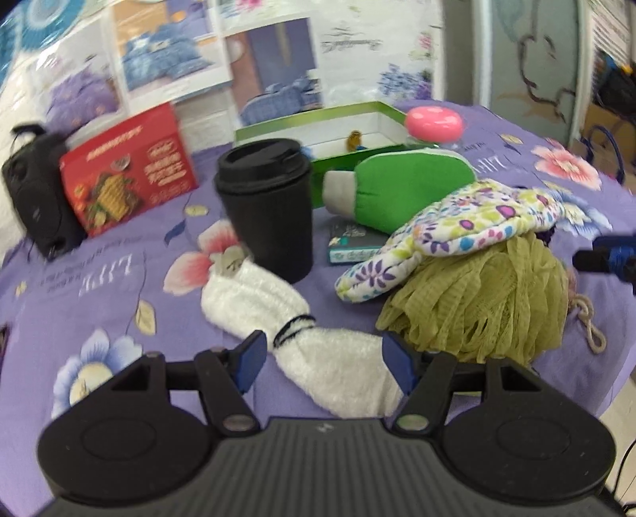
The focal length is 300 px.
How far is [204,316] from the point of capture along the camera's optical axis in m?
0.257

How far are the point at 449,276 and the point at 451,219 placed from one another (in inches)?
1.26

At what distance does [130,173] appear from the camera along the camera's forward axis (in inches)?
15.33

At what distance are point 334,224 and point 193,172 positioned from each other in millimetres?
286

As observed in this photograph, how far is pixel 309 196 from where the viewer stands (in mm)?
248

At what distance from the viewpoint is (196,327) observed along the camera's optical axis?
248 millimetres

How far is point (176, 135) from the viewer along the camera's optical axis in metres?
0.396

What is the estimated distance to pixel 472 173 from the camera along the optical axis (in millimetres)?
292

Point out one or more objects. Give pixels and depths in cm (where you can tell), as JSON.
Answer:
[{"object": "green mitt", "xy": [401, 186], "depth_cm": 26.7}, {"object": "black speaker", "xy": [36, 191]}, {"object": "small teal box", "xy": [353, 246], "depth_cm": 28.4}, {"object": "red carton", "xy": [127, 171], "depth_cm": 38.5}, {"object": "white fluffy rolled towel", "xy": [318, 349], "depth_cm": 18.8}, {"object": "black lidded cup", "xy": [266, 206], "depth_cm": 22.2}]

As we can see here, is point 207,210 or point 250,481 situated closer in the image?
point 250,481

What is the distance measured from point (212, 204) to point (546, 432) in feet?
1.456

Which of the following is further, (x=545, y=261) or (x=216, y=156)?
(x=216, y=156)

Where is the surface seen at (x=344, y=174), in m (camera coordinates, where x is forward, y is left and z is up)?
(0.279, -0.017, 0.087)

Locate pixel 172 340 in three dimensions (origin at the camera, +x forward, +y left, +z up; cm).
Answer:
(24.1, 14.3, -7.1)

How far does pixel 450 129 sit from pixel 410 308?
0.684 feet

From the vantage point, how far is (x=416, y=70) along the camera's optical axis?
576 mm

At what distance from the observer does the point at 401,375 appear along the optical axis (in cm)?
10.7

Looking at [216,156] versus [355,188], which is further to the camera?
[216,156]
